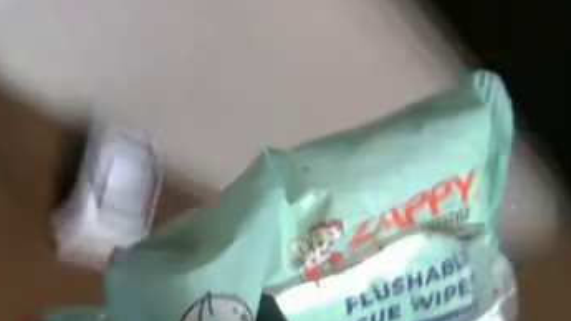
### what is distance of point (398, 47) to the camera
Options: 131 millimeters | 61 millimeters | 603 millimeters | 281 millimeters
603 millimeters

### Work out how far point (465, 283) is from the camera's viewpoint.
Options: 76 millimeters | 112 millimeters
112 millimeters

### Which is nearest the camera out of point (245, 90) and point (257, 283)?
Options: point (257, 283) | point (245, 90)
point (257, 283)

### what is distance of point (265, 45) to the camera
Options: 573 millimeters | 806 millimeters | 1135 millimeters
573 millimeters

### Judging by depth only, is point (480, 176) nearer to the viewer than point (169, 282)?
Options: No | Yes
No

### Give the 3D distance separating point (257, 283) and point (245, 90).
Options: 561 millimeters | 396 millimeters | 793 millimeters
561 millimeters

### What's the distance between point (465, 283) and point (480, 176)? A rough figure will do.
21 millimeters.

